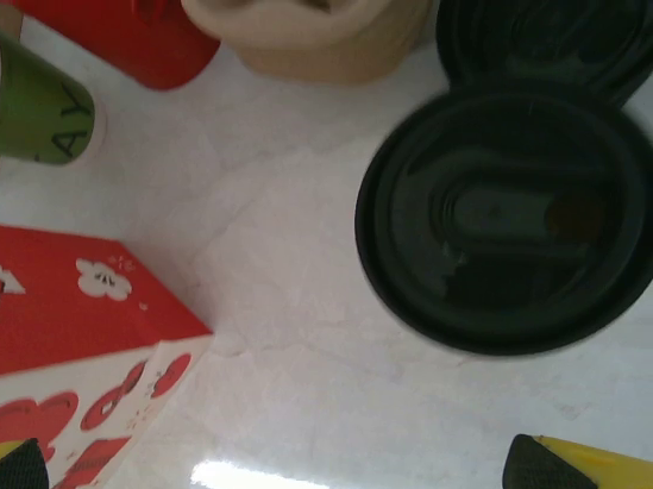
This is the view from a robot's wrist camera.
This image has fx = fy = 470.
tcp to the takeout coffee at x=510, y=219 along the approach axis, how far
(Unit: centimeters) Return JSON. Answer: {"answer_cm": 6.3}
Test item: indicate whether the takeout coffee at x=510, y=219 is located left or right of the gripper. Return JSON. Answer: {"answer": "right"}
